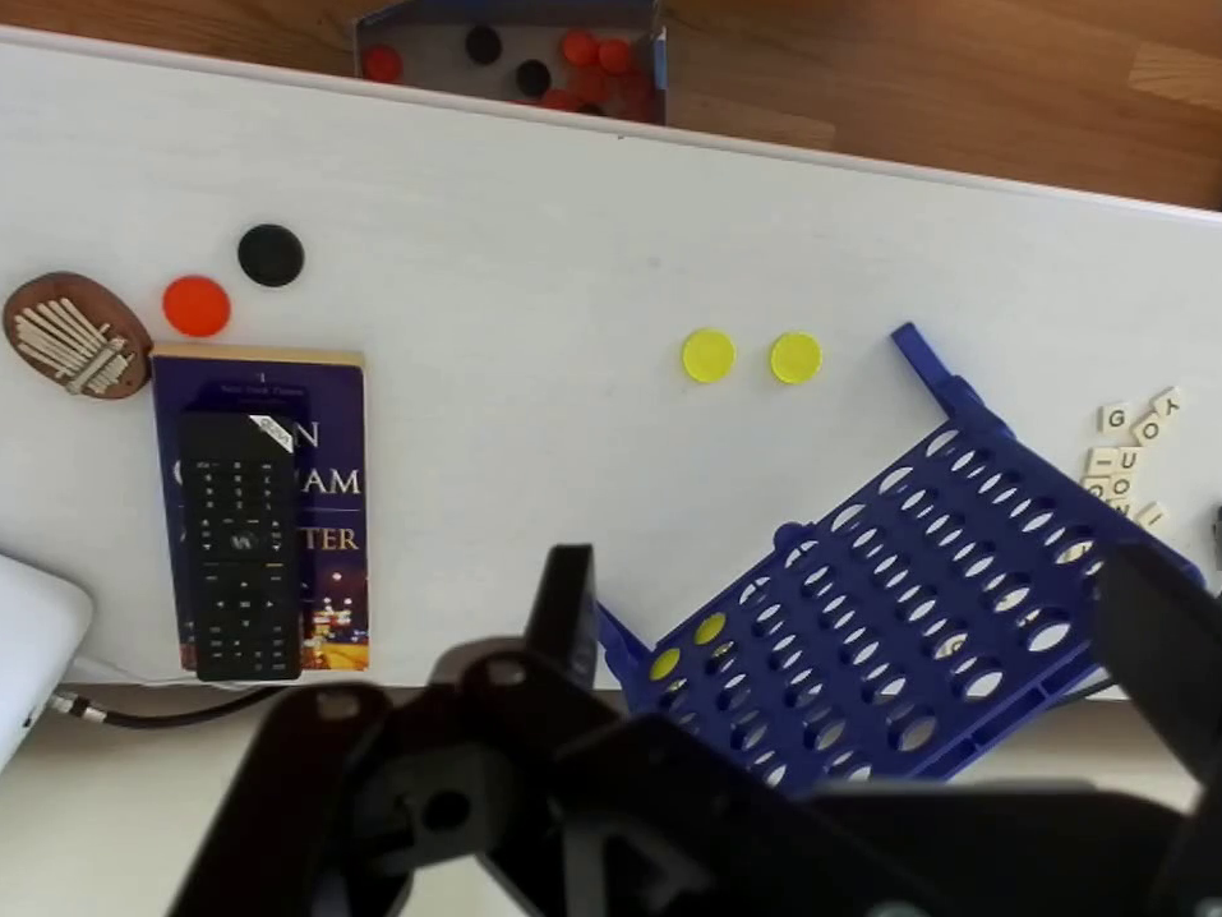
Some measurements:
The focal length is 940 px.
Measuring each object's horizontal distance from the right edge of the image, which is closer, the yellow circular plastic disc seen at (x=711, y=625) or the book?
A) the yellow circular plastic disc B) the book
A)
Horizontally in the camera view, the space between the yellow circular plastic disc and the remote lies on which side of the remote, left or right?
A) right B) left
A)
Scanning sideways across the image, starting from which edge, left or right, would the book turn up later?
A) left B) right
B)
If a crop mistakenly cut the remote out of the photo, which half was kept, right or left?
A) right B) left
A)
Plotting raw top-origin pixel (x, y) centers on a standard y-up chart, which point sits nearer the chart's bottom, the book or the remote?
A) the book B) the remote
A)
